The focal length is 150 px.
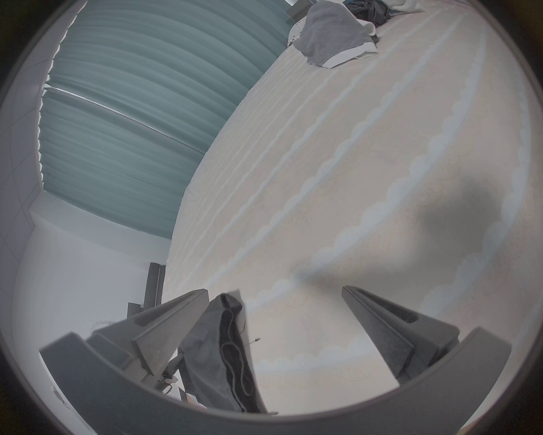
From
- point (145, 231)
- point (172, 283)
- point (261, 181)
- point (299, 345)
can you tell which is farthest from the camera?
point (145, 231)

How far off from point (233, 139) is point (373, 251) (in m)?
0.588

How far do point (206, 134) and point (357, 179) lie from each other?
1.595 meters

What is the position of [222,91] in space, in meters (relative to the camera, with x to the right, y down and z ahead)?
(-0.437, -1.140, 1.039)

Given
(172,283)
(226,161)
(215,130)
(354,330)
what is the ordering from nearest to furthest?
(354,330) → (226,161) → (172,283) → (215,130)

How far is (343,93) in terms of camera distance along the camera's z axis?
16.3 centimetres

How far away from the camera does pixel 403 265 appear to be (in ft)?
0.245

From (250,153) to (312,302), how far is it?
1.048 ft

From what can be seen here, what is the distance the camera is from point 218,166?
0.525 meters

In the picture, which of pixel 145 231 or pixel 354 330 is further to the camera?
pixel 145 231

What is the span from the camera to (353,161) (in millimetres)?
128

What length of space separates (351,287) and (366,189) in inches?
3.16

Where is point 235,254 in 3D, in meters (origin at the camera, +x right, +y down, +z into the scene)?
(-0.059, 0.060, 0.232)

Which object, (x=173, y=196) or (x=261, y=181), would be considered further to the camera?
(x=173, y=196)

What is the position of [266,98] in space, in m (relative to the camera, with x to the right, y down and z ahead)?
(-0.017, -0.419, 0.430)

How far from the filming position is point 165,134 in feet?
3.744

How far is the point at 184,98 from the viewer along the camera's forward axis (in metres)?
0.975

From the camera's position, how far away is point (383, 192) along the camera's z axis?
100mm

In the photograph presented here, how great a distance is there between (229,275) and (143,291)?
229.5 cm

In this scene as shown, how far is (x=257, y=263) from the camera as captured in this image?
0.186m

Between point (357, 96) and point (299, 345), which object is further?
point (357, 96)

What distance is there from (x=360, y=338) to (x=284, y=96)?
1.537 feet

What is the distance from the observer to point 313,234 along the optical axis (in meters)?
0.139
